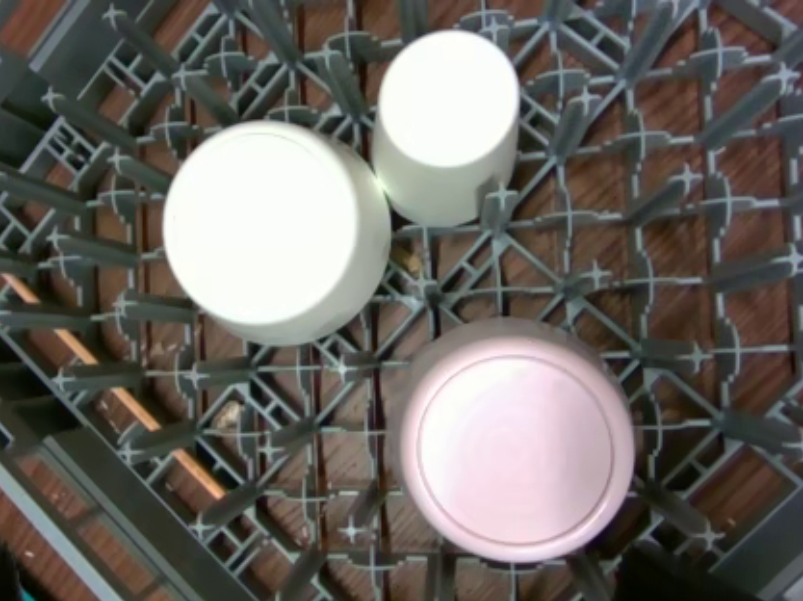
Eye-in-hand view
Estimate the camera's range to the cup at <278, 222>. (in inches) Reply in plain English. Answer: The distance from the camera to the cup at <278, 222> is 11.6 in.
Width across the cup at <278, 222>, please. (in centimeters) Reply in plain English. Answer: The physical width of the cup at <278, 222> comes out to 11.4 cm.
